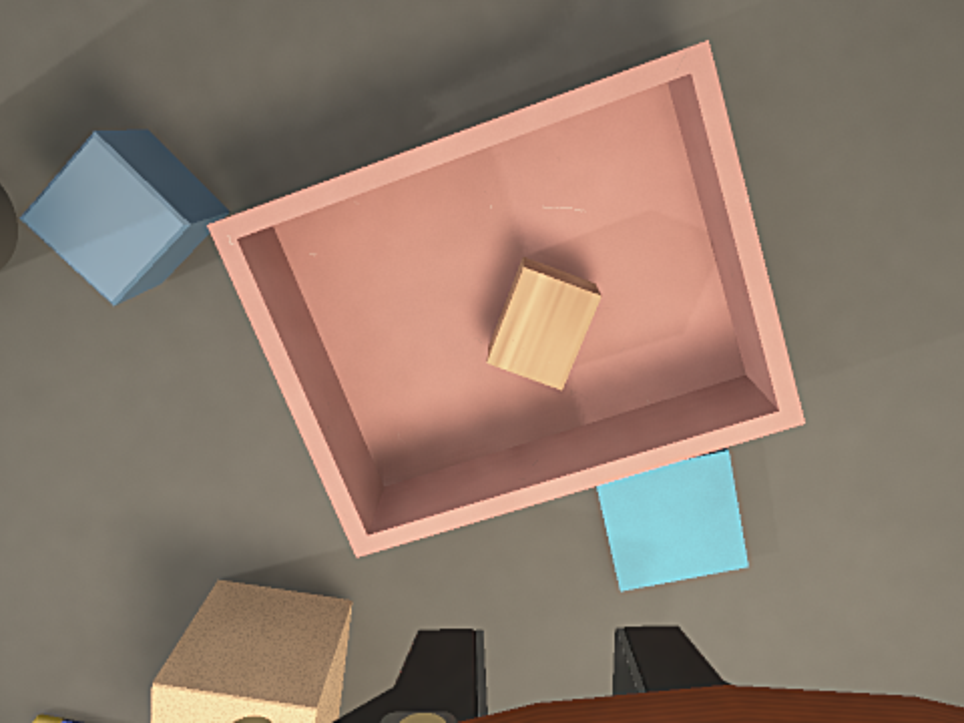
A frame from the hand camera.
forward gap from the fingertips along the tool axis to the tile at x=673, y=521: 23.3cm
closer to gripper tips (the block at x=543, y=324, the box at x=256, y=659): The block
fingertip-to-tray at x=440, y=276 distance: 23.8cm
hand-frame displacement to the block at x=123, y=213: Left by 12.7cm, up by 4.5cm and forward by 20.2cm
